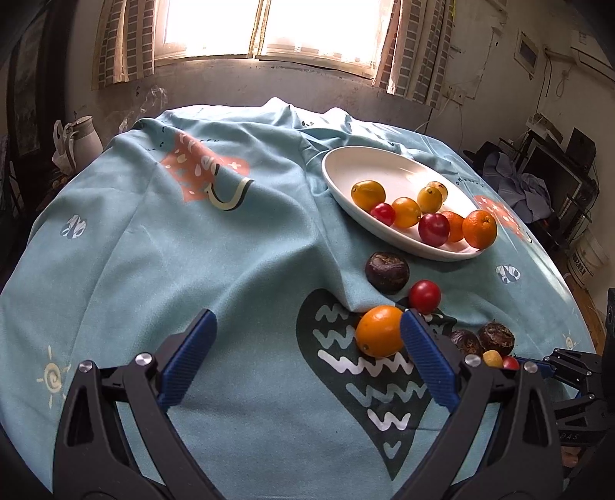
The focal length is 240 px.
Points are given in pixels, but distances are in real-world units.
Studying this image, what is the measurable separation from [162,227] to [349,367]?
0.205 m

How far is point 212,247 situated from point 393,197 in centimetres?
25.1

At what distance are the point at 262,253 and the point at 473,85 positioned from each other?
147.6 centimetres

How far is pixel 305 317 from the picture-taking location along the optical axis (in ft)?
0.566

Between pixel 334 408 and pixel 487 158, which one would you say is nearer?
pixel 334 408

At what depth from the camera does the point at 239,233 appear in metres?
0.216

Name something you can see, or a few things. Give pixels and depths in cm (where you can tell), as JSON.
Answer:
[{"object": "white jug", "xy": [87, 140]}, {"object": "rumpled light blue cloth", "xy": [154, 269], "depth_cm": 16.6}, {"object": "white oval plate", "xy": [338, 162], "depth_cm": 33.2}, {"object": "orange-yellow fruit", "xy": [379, 331], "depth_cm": 14.5}]

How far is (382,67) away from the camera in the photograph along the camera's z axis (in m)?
0.757

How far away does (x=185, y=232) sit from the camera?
203mm

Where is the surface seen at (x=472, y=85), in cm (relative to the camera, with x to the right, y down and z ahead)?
(92.6, -88.6, 85.4)

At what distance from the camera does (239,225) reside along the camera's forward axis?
0.222 meters

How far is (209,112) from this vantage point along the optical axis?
1.598 feet

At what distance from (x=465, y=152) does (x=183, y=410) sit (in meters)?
1.516

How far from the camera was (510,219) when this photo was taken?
36.4cm

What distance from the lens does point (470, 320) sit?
187 millimetres

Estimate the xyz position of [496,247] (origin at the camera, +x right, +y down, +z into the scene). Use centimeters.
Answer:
(29.3, 0.5, 28.2)

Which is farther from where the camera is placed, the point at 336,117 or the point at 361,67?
the point at 361,67

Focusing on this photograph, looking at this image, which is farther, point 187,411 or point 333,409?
point 333,409
